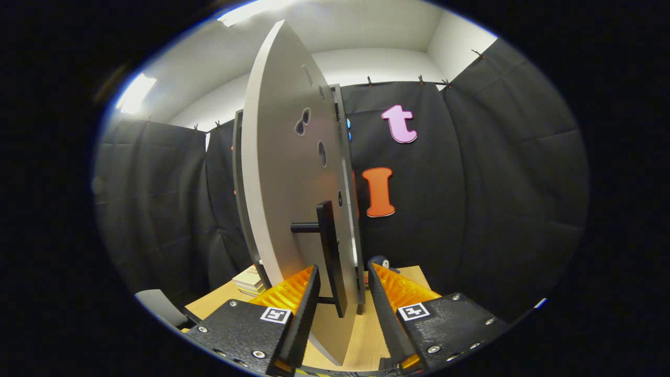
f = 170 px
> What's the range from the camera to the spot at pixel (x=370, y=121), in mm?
743 mm
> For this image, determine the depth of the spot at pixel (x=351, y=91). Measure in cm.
75.0 cm
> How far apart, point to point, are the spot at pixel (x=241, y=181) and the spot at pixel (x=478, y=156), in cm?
101.2 cm
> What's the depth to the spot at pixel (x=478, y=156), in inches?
24.6 in
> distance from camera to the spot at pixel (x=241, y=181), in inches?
17.8 in
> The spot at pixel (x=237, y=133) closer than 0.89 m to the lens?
Yes
